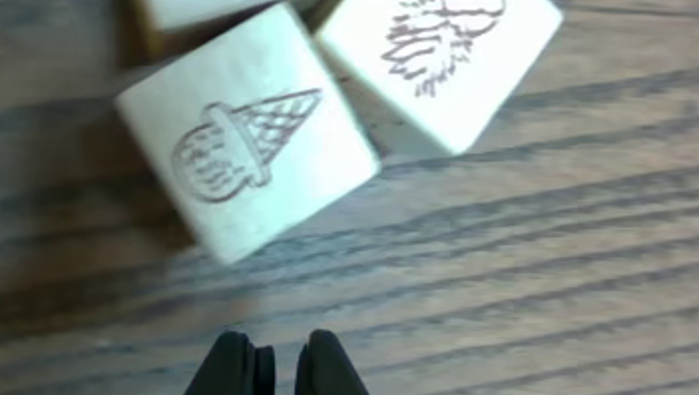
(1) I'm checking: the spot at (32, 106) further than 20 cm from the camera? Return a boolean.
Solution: False
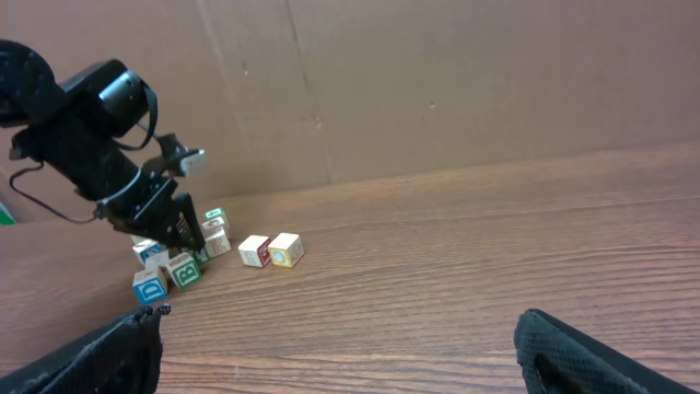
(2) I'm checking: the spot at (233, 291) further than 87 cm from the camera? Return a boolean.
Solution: False
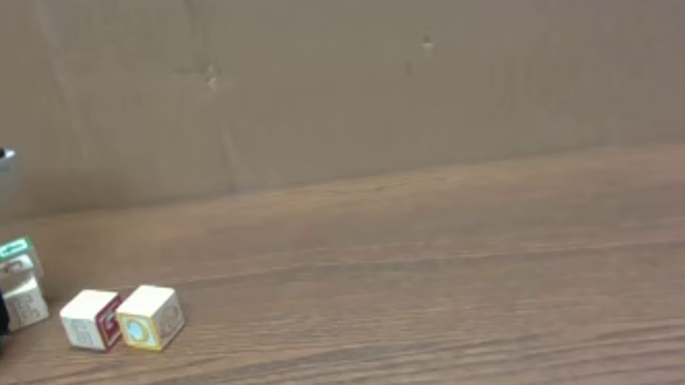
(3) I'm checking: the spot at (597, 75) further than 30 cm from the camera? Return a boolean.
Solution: True
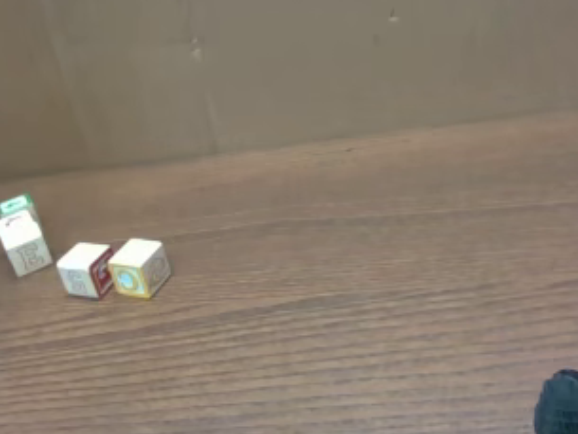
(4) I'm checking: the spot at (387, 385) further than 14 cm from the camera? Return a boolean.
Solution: True
